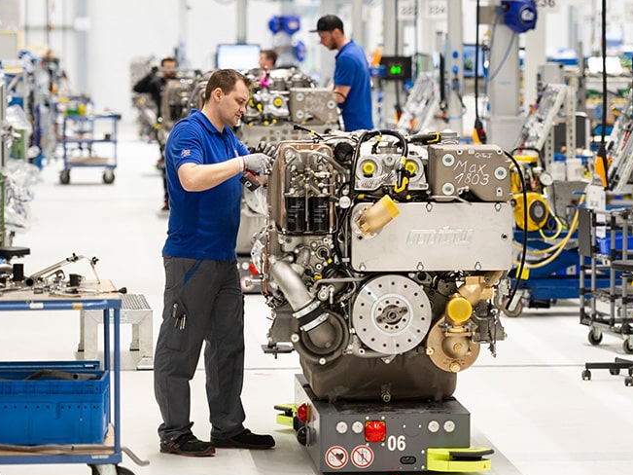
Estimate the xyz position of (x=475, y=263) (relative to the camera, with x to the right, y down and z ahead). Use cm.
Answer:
(62, 10, 777)

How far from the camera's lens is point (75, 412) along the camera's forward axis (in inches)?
276

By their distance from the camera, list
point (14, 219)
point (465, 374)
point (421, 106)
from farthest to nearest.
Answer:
point (421, 106), point (14, 219), point (465, 374)

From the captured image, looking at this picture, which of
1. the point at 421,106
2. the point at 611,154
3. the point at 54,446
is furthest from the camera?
the point at 421,106

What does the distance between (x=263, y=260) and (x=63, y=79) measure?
38.1 metres

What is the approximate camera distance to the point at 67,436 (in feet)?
23.1

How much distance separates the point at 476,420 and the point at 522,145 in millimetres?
6483

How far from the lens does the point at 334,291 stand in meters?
7.77

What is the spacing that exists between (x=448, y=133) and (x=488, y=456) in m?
1.36

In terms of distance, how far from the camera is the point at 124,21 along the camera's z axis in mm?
63933

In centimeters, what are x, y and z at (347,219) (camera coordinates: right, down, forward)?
(12, -7, 774)

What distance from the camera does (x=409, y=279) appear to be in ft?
25.4

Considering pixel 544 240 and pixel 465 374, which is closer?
pixel 465 374

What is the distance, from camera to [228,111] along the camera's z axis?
8176mm

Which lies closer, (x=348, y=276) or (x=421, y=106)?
(x=348, y=276)

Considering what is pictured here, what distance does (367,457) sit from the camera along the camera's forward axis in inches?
308

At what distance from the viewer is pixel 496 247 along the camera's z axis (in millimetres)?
7799

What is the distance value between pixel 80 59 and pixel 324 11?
27565mm

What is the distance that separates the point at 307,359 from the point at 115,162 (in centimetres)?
2454

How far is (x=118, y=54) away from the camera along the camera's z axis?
64.8 metres

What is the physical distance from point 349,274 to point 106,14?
56.9 m

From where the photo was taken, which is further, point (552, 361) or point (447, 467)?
point (552, 361)

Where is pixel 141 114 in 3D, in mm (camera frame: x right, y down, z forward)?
(-3708, -2606, 42028)
